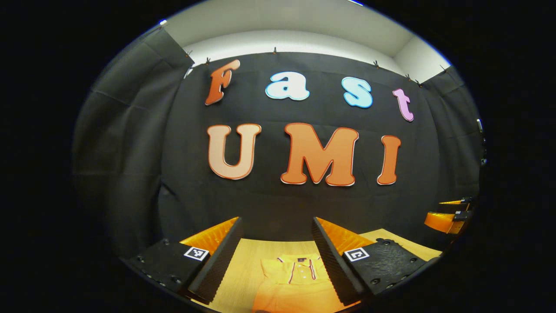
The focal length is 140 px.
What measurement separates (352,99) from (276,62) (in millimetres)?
546

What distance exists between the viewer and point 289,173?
24.29 inches

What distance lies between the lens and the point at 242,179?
0.626 meters

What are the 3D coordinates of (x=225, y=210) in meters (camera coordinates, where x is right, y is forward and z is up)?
(-0.258, 0.617, -0.287)

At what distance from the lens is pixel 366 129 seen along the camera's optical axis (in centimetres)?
64.4

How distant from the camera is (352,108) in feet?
2.135

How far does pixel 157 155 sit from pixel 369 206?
128.0 cm

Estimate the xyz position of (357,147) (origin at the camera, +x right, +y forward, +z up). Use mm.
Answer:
(419, 636, 73)

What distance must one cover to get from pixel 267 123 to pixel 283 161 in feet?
0.717

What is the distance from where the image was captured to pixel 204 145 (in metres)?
0.644

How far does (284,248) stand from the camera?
58.0 cm

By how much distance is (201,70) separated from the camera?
2.409ft

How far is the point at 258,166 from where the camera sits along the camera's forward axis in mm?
628

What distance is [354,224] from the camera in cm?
61.7

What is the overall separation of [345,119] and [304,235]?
2.417 ft

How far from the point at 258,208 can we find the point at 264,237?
0.201 meters

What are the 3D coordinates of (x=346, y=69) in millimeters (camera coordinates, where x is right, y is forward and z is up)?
(477, 675, 706)

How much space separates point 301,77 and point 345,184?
2.355ft
